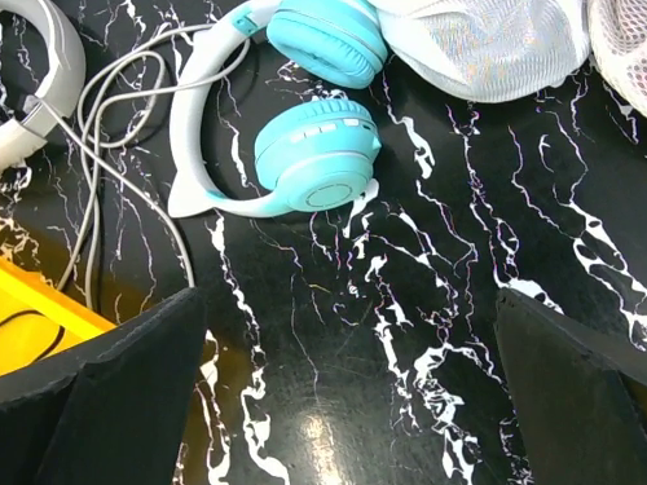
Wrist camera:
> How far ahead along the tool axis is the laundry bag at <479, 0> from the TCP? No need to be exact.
9 inches
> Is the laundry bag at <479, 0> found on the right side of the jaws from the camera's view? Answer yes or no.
yes
